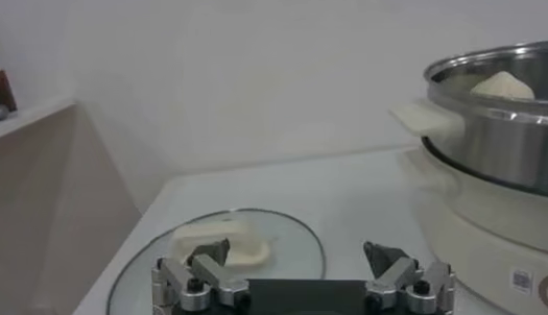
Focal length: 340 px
* **the steamer seen at <534, 126> range from camera:** 243mm
* **point <497, 172> range from camera:** 280mm
* **point <535, 269> range from camera:** 285mm
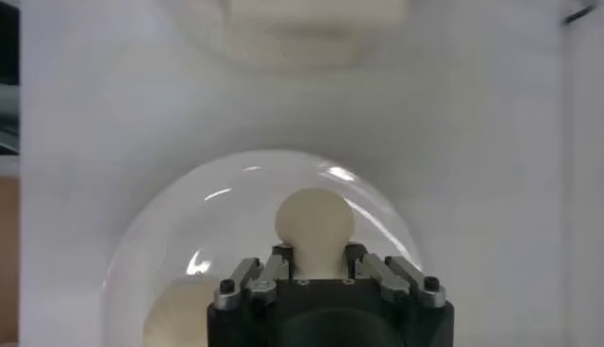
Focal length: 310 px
* **the bun seen at <313, 223> range from camera:** 224mm
* **point <570, 66> range from camera:** 365mm
* **point <142, 44> range from camera:** 303mm
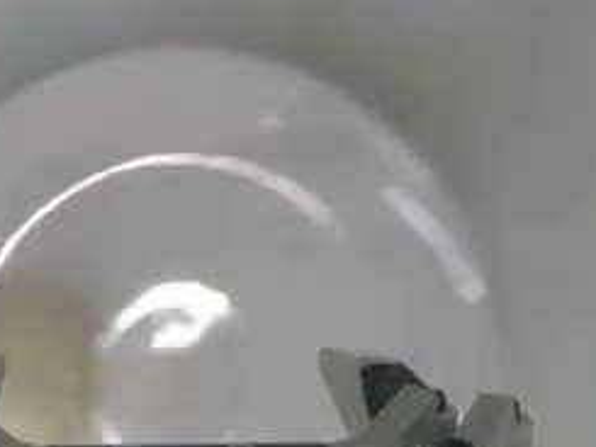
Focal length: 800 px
* **point <594, 180> range from camera:** 458mm
* **the plate seen at <76, 185> range from camera:** 369mm
* **point <183, 261> range from camera:** 391mm
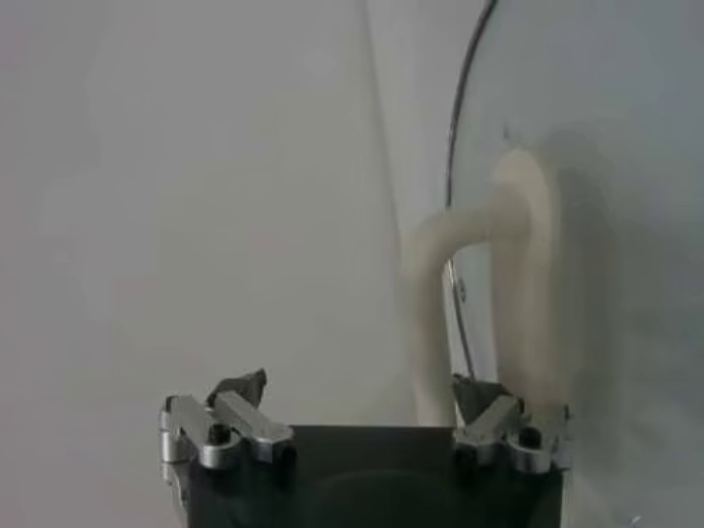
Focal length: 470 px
* **point <545, 332> range from camera:** 189mm
* **point <673, 484> range from camera:** 154mm
* **point <62, 458> range from camera:** 514mm
